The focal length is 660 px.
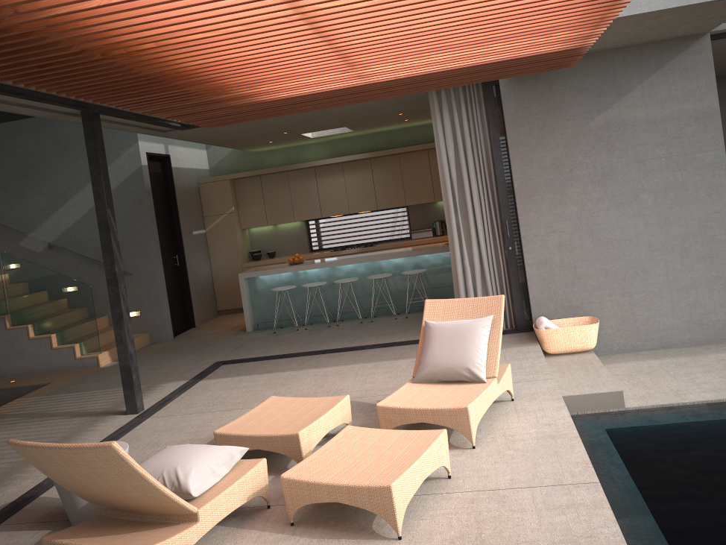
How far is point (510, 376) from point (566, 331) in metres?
1.85

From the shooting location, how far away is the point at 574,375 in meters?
6.24

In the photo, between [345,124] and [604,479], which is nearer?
[604,479]

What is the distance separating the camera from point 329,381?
22.0 ft

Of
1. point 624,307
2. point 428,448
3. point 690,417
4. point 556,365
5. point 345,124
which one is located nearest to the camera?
point 428,448

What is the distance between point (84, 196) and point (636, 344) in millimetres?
8232

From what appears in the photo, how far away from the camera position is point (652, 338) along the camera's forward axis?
716 cm

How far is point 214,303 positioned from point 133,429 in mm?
6334

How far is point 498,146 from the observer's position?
289 inches

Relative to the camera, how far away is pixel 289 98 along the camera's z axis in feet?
19.6

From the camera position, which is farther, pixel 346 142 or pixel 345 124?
pixel 346 142

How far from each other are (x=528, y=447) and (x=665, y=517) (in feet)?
2.81

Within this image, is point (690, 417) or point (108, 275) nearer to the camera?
point (690, 417)

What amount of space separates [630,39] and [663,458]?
4093 millimetres

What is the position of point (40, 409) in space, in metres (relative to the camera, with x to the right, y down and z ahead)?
(-3.45, 1.46, 7.24)

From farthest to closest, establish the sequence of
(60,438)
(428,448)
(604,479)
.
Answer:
(60,438) > (604,479) > (428,448)

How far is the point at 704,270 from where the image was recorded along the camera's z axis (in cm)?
698

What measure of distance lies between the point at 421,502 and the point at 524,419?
4.45ft

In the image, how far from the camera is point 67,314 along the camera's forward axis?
9164mm

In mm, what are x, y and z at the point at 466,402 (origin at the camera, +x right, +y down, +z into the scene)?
(698, 872, 4541)

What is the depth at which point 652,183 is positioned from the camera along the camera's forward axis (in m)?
6.95

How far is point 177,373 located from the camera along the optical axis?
804 cm

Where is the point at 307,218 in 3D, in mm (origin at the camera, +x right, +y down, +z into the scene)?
(-1026, -994, 12143)
